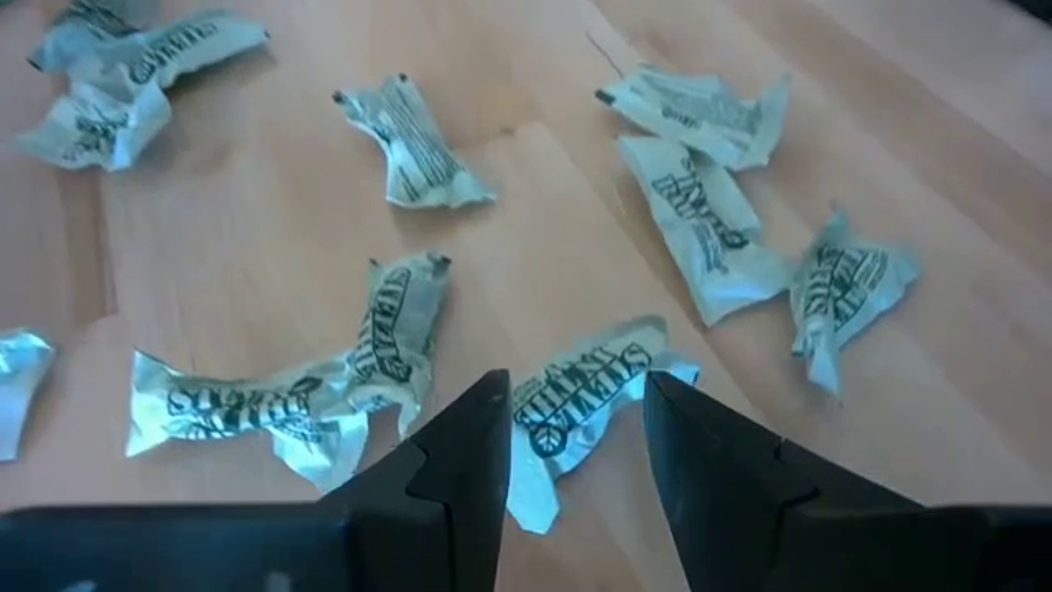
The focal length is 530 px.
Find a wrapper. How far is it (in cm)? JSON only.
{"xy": [687, 107], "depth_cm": 16.4}
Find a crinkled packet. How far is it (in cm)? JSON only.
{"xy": [433, 181], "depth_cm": 14.9}
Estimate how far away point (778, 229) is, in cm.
14.6
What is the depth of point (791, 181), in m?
0.156
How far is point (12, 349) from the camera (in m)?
0.125
